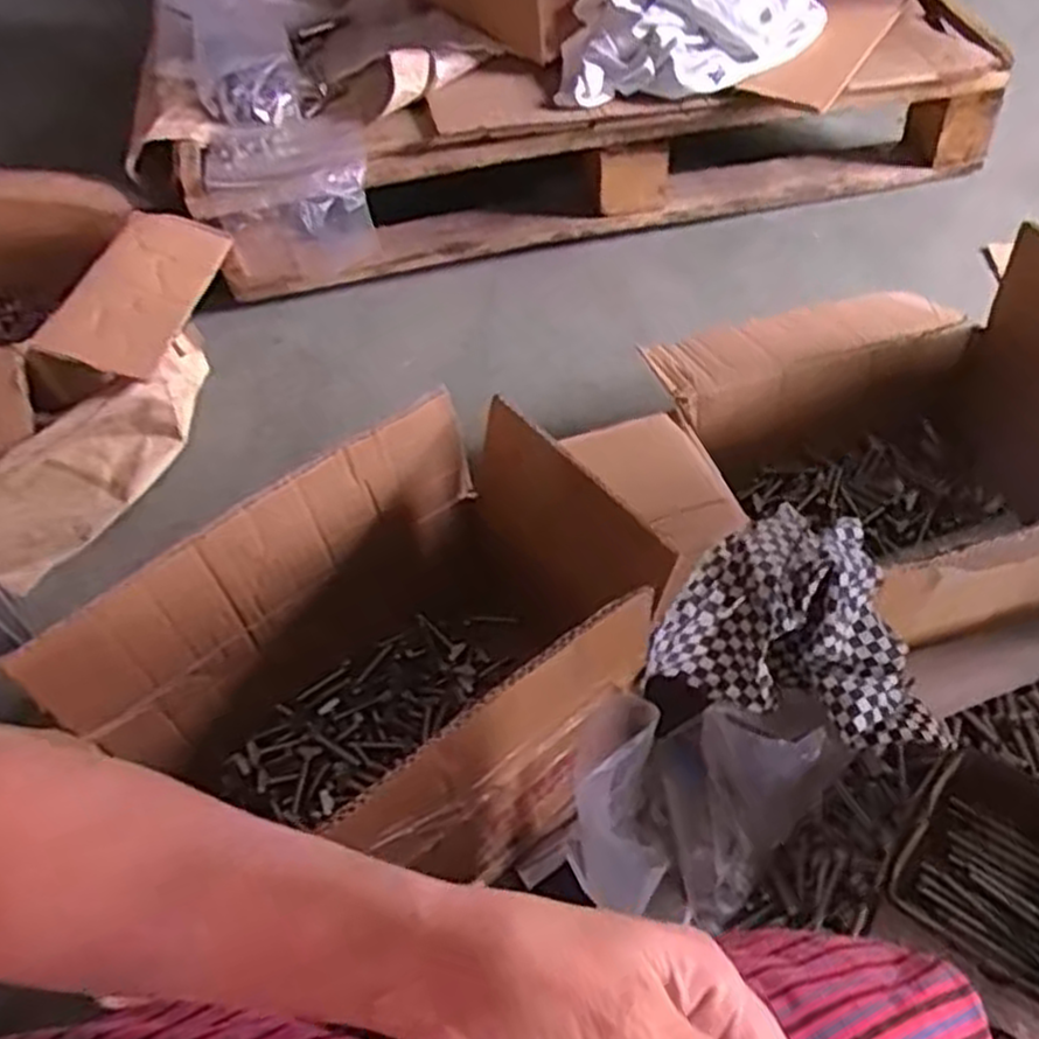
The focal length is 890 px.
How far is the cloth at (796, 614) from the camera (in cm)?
67.9
